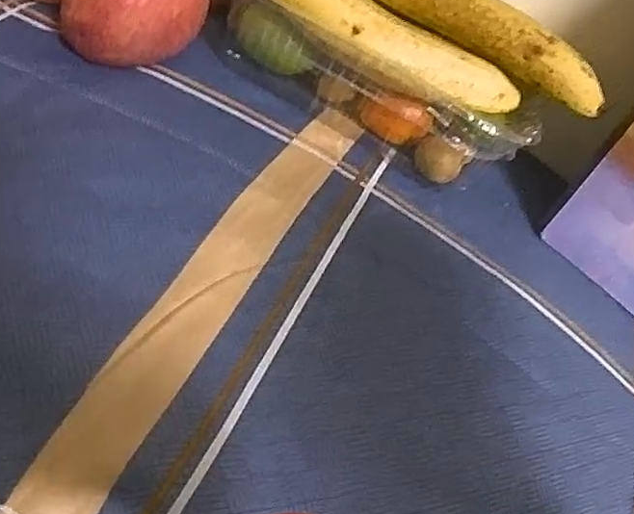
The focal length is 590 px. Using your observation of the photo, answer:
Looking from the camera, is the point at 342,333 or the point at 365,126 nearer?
the point at 342,333

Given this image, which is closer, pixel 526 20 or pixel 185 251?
pixel 185 251

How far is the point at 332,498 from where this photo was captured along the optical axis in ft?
0.602

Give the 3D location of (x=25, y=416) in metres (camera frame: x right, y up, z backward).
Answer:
(-0.089, -0.045, -0.160)

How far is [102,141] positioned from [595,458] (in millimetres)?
269

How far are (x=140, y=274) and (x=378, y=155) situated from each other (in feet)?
0.534

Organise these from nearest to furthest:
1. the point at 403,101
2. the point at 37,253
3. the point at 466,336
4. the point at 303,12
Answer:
the point at 37,253 < the point at 466,336 < the point at 303,12 < the point at 403,101

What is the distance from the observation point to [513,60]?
309 mm

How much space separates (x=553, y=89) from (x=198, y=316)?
0.234 m

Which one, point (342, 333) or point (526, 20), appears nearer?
point (342, 333)

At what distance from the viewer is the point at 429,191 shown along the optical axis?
12.69 inches

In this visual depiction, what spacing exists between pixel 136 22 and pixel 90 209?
108 millimetres

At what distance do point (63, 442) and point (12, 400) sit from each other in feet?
0.071

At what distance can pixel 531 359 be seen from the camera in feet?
0.881

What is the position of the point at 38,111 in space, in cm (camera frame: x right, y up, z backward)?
(-12.5, 7.5, -24.9)

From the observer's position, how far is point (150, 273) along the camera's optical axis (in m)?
0.213

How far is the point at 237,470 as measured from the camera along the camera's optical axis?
177 millimetres

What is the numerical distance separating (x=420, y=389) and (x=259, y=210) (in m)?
0.102

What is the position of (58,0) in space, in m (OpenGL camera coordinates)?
(-0.144, 0.162, -0.304)

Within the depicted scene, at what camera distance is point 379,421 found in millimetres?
210

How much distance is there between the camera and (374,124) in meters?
0.332

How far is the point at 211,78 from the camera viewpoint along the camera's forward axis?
31.5 centimetres

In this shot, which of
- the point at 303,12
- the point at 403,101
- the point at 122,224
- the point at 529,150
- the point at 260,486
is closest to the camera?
the point at 260,486
